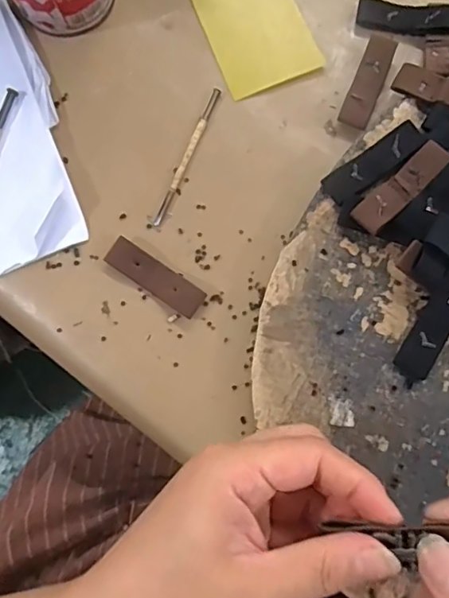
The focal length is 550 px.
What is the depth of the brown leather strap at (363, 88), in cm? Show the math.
Edge pixels: (386, 36), (349, 126)
Real size parallel to the image plane: about 6.3 cm
Size in pixels = sqrt((386 - 349)^2 + (126 - 36)^2) = 97 px
Distance from the camera = focal length * real size / size in pixels = 550 * 6.3 / 97 = 35.7 cm
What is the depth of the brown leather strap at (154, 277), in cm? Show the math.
Edge pixels: (112, 245), (199, 307)
Real size parallel to the image plane: about 6.4 cm
Size in pixels = sqrt((199 - 112)^2 + (307 - 245)^2) = 107 px
Distance from the camera = focal length * real size / size in pixels = 550 * 6.4 / 107 = 32.9 cm
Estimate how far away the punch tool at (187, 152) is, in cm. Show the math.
Edge pixels: (219, 88), (154, 227)
Real size parallel to the image plane: about 9.7 cm
Size in pixels = sqrt((219 - 154)^2 + (227 - 88)^2) = 153 px
Distance from the camera = focal length * real size / size in pixels = 550 * 9.7 / 153 = 34.9 cm
